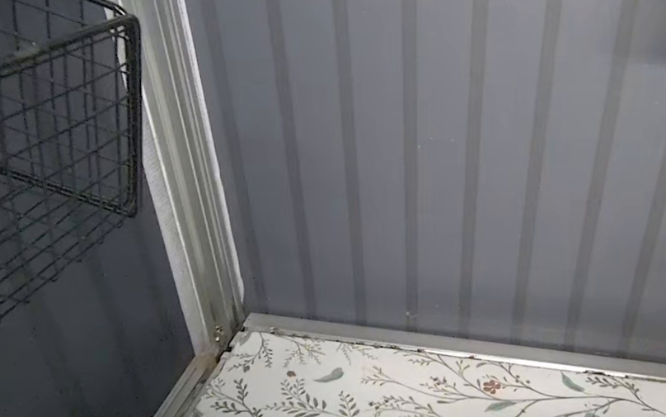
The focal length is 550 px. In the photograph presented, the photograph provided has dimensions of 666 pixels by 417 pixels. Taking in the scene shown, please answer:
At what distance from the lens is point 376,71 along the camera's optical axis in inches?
18.92

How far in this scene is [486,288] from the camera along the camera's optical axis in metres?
0.545

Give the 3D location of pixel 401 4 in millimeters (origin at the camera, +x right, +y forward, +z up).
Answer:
(58, 447, 150)

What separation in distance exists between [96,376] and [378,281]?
0.255 meters

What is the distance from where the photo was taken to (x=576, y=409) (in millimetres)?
456

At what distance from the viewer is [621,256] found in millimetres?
477

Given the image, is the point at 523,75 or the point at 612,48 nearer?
the point at 612,48

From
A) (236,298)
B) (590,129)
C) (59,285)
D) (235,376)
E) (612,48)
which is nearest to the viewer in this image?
(612,48)

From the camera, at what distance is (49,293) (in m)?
0.458

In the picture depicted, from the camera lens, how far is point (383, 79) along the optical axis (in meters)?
0.481

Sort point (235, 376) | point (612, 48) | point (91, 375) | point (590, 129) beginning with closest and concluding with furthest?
point (612, 48)
point (590, 129)
point (91, 375)
point (235, 376)

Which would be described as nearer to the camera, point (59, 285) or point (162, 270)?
point (59, 285)

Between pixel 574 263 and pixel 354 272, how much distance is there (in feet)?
0.739

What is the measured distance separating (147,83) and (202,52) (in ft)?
0.167

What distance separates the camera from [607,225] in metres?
0.468

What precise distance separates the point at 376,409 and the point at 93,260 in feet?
0.841

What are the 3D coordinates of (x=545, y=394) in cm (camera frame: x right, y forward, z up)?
(19.7, 47.8, -16.2)

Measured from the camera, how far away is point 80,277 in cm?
48.4

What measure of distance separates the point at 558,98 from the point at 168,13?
327mm

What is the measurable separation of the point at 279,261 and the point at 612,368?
357 millimetres

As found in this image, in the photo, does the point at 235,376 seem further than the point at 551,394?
Yes

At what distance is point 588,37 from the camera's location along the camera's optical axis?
404mm

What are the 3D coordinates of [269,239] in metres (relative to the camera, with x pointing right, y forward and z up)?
(-0.058, 0.604, -0.031)
